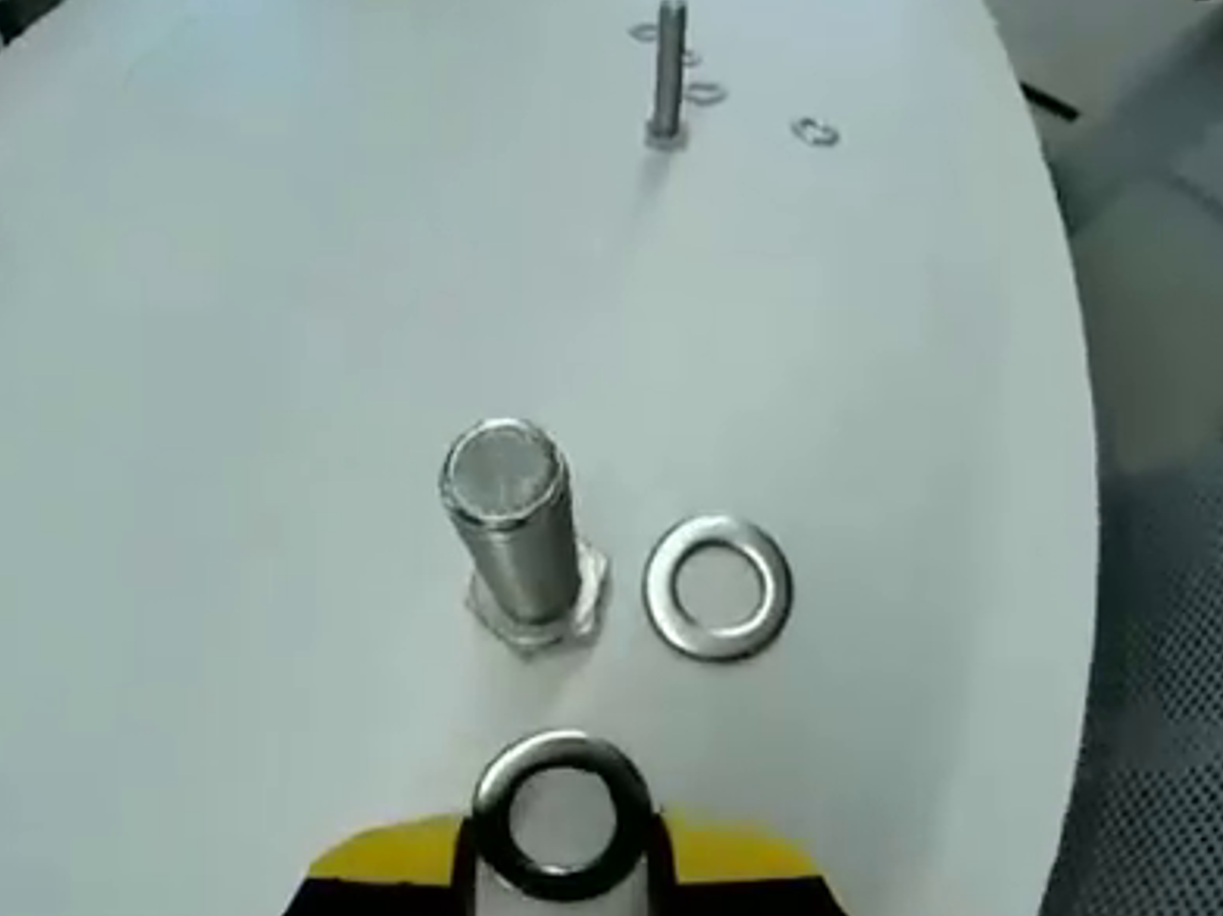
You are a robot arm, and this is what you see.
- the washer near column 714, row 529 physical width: 37 millimeters
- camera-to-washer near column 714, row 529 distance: 168 millimeters
